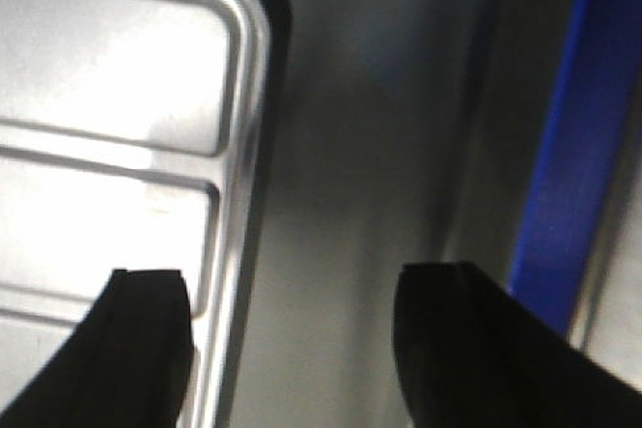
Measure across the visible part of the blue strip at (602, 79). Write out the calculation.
True span: about 1.7 cm
Edges: (559, 69), (635, 87)
Span in the image = sqrt((635 - 559)^2 + (87 - 69)^2) = 78 px
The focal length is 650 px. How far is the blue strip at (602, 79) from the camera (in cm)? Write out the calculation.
Depth = focal length * true span / span in the image = 650 * 1.7 / 78 = 14.2 cm
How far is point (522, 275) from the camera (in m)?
0.15
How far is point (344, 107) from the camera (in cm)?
15.0
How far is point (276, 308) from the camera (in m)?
0.16
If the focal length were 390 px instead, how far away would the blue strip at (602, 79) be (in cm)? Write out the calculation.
Depth = focal length * true span / span in the image = 390 * 1.7 / 78 = 8.5 cm
